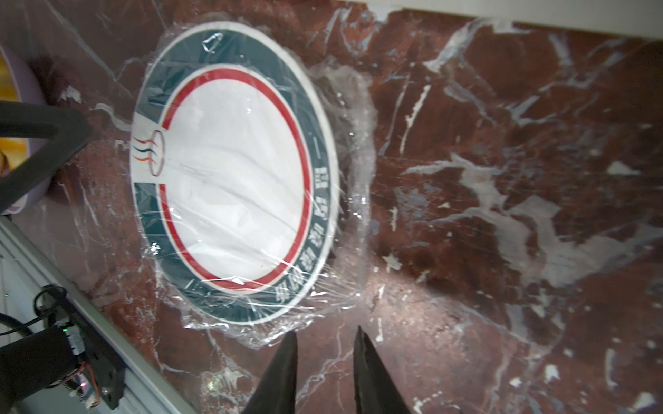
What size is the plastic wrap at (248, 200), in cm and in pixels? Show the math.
Actual size ≈ 21.0 cm
Edges: (237, 339), (263, 32)
Size in the image = √((263 − 237)² + (339 − 32)²) = 308 px
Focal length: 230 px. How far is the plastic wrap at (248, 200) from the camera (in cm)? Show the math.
Depth = focal length × actual size / size in the image = 230 × 21.0 / 308 = 15.7 cm
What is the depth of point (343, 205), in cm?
13.9
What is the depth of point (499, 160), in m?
0.105
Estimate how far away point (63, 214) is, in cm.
30.6
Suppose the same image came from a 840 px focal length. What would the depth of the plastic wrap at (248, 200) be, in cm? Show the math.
Depth = focal length × actual size / size in the image = 840 × 21.0 / 308 = 57.3 cm
